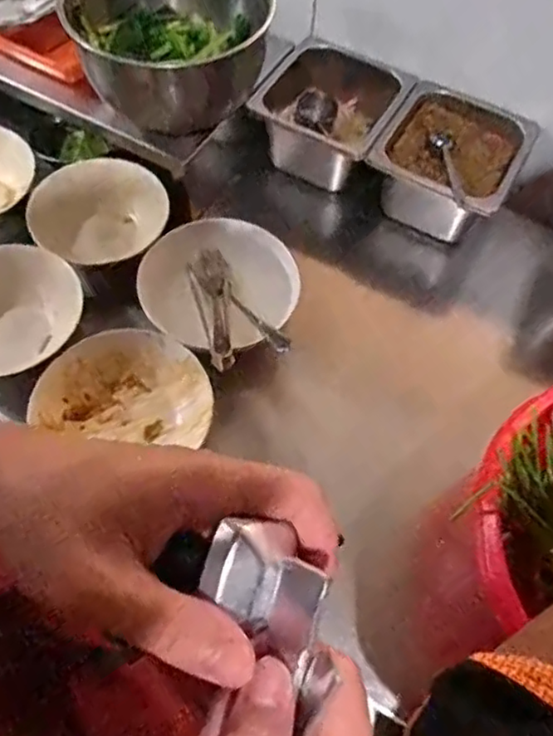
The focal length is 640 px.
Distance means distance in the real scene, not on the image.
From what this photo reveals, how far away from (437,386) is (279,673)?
1.724 feet

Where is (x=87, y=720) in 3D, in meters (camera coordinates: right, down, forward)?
(-0.072, 0.135, 0.249)

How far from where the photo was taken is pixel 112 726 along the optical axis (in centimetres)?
25.2

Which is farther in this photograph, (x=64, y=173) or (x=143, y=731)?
(x=64, y=173)

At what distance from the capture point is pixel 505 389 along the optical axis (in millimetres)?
741

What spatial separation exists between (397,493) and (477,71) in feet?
1.98

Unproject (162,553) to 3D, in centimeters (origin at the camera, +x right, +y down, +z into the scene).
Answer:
(-4.2, 6.8, 23.7)

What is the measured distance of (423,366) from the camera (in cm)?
72.5

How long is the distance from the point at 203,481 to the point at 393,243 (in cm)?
64.2

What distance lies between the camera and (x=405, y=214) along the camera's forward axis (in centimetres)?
78.4

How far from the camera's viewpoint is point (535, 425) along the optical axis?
53.4 cm

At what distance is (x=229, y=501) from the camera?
0.24 m

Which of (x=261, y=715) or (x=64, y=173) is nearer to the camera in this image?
(x=261, y=715)

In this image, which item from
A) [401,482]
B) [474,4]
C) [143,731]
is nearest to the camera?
[143,731]

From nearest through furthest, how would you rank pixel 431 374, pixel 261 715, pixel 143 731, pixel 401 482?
pixel 261 715 → pixel 143 731 → pixel 401 482 → pixel 431 374

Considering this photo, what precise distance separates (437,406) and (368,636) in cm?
24.5

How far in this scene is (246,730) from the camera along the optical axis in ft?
0.70

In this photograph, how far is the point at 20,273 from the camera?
26.89 inches

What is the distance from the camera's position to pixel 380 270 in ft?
2.79

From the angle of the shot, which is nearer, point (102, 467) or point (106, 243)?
point (102, 467)

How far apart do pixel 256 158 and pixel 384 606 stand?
574 millimetres

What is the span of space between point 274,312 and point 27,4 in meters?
0.52

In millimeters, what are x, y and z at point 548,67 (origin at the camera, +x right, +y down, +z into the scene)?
(365, -404, 844)
